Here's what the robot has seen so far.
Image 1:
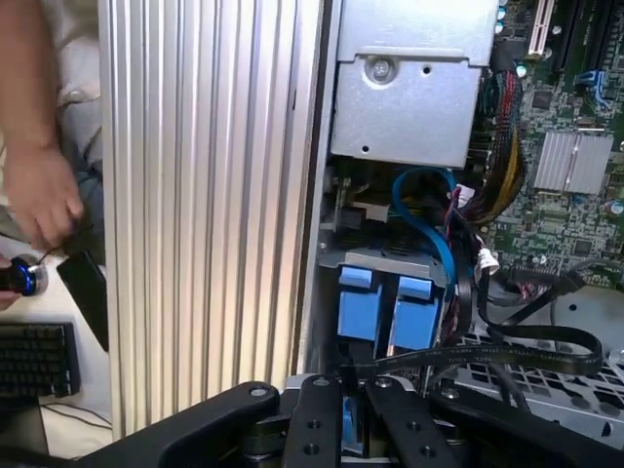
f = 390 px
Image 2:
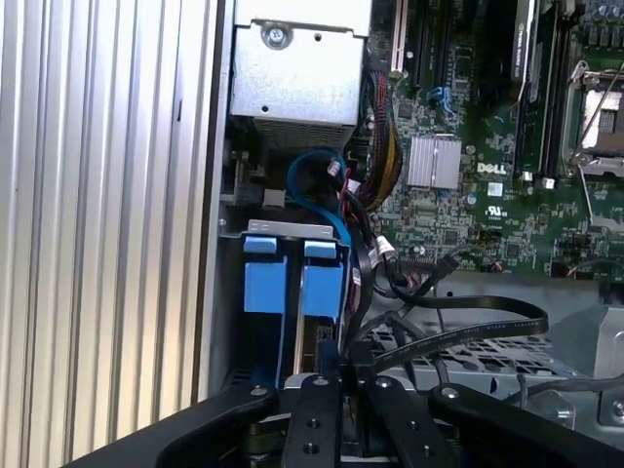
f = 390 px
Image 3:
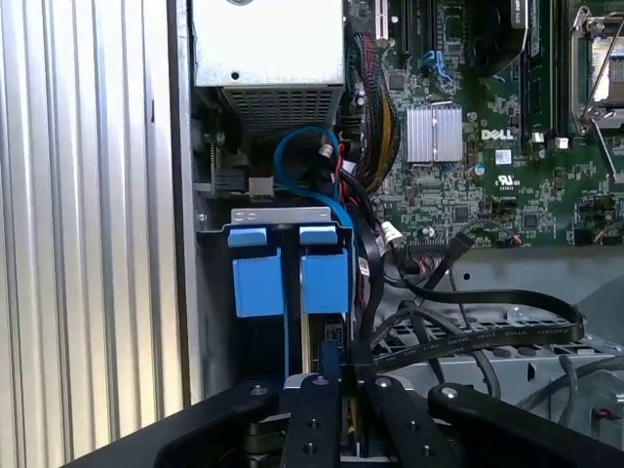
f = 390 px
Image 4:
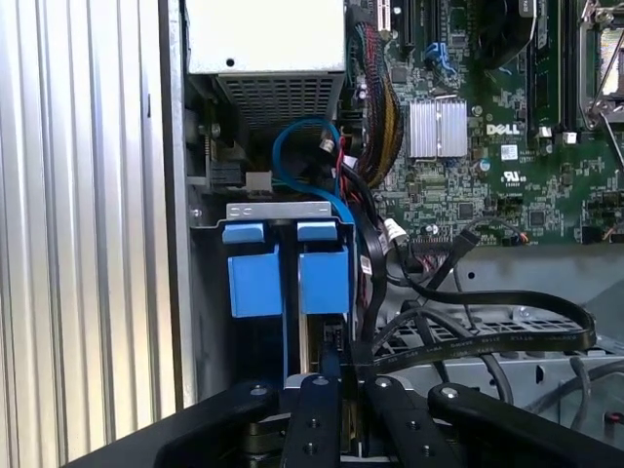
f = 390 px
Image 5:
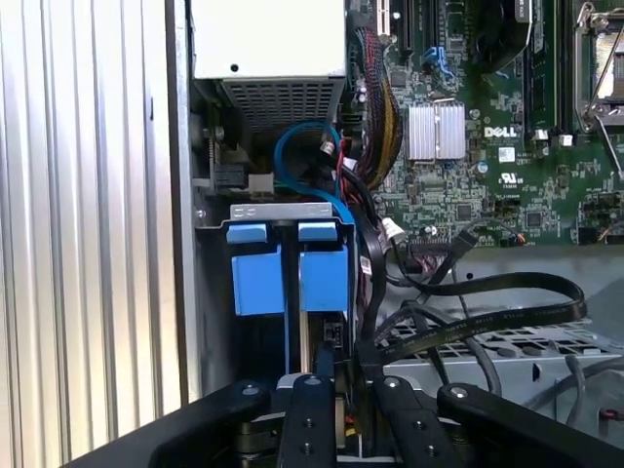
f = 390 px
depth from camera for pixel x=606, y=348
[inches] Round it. About 10 inches
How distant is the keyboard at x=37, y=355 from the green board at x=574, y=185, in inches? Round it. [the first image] About 30 inches
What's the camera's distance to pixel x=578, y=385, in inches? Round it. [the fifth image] About 7 inches
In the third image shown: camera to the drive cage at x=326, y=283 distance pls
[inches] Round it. About 7 inches
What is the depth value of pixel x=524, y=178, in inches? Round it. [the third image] About 12 inches
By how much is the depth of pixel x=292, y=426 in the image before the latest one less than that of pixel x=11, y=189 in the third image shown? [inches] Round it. 9 inches
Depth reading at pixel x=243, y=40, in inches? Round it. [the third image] About 6 inches
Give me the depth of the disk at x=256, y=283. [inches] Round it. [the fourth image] About 6 inches
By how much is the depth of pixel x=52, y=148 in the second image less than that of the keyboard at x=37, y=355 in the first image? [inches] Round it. 11 inches
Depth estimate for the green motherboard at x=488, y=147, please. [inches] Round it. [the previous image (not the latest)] About 12 inches
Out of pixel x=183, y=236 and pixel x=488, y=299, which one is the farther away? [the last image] Pixel x=488, y=299
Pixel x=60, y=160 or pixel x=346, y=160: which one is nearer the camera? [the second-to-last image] Pixel x=346, y=160
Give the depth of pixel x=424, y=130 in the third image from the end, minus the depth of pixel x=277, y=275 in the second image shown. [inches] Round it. 4 inches
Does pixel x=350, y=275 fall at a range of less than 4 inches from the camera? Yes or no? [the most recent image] No
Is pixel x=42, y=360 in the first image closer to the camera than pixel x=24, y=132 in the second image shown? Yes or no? No
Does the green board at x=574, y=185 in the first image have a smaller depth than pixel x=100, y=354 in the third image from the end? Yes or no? Yes
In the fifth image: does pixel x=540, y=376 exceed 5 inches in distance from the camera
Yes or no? Yes
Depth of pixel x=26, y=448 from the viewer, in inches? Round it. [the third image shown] About 13 inches
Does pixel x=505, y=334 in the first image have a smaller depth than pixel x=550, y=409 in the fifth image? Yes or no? No
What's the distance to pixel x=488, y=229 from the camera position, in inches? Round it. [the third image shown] About 12 inches
